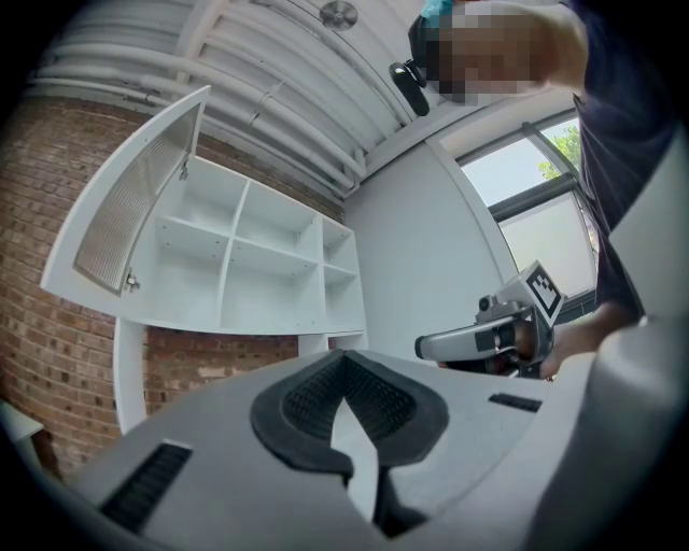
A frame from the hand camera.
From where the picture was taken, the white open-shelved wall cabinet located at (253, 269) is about 75.0 centimeters away.
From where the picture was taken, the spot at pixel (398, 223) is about 122.2 centimeters away.
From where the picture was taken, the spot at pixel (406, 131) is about 116.8 centimeters away.
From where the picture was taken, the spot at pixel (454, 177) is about 93.6 centimeters away.
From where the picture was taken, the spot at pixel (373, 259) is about 133.6 centimeters away.
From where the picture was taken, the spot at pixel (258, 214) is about 82.1 centimeters away.
